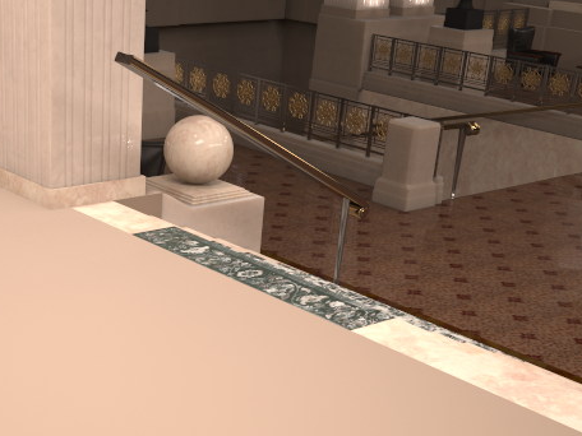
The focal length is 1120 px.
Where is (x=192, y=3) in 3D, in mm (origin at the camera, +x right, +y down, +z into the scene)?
(-2041, -4265, 23944)

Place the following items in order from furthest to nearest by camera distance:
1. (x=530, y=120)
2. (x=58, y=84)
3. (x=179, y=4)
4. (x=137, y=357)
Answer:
(x=179, y=4) → (x=530, y=120) → (x=58, y=84) → (x=137, y=357)

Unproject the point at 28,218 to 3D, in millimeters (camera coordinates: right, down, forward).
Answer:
(-1599, -9, 6891)

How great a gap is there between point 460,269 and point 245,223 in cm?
231

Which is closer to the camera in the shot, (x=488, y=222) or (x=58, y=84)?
(x=58, y=84)

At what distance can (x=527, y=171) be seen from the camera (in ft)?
52.4

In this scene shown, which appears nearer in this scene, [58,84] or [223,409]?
[223,409]

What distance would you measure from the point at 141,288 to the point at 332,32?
12.9m

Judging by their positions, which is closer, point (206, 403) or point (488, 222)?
point (206, 403)

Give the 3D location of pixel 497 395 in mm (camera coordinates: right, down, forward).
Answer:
(888, 764, 4909)

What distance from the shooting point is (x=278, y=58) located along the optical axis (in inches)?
1054

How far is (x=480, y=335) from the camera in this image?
8314 mm

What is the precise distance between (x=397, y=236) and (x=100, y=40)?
4.27 meters

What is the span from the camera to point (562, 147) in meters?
15.6

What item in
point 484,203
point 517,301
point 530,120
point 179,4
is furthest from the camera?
point 179,4

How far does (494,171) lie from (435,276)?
707cm

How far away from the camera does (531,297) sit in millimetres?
9223

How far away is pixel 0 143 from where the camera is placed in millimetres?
7460

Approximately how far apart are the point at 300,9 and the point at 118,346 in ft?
69.6

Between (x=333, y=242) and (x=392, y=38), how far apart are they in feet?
26.0

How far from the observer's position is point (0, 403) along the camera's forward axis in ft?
14.4

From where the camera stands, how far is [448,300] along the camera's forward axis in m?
9.01

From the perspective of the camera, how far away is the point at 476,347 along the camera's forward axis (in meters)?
6.17
